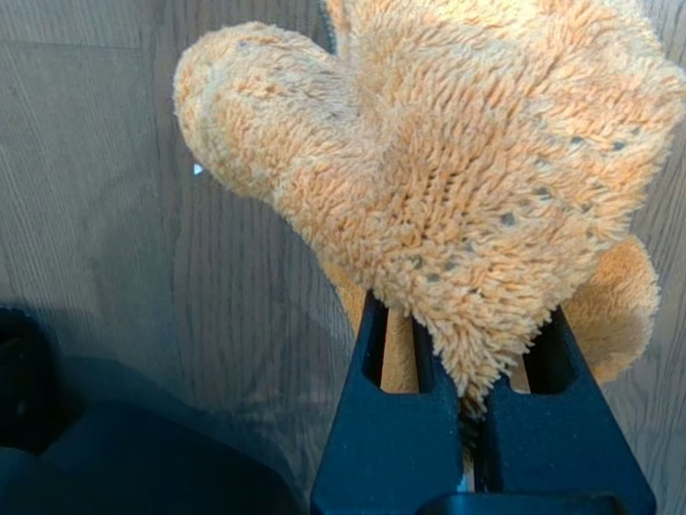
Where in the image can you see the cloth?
(454,165)

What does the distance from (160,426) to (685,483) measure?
0.466 meters

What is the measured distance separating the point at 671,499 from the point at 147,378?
1.579ft

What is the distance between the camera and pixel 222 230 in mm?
452

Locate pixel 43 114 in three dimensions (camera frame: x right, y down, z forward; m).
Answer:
(-0.206, -0.100, 0.426)

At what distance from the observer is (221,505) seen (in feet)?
1.580

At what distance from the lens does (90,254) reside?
47.6cm

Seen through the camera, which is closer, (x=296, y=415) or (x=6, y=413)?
(x=6, y=413)

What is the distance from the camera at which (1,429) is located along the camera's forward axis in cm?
46.0

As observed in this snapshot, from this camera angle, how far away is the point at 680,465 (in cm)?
50.4

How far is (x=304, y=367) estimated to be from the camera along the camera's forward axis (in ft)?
1.648

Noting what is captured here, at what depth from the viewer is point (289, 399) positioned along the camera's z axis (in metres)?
0.520

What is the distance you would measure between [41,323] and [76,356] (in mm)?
38

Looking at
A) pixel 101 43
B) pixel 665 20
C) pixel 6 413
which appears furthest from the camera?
pixel 6 413

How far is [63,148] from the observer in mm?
437

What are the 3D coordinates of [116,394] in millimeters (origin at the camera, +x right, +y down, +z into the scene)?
(-194, 118, 540)

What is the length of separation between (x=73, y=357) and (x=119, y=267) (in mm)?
105

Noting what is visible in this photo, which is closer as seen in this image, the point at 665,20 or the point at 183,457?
the point at 665,20
